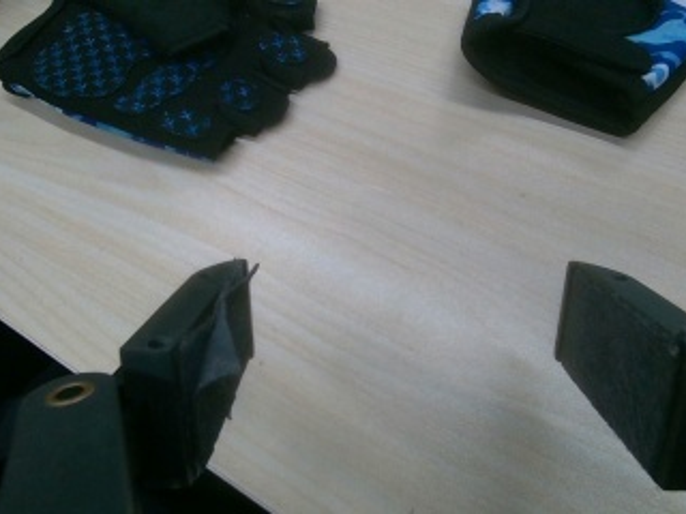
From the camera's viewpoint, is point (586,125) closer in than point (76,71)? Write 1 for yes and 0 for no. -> 1
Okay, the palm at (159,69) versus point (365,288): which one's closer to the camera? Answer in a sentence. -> Point (365,288) is nearer the lens.
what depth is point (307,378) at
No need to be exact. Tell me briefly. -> 128 mm.
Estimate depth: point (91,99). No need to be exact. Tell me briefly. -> Roughly 174 mm.
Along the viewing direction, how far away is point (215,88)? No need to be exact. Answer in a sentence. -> That's 173 mm.
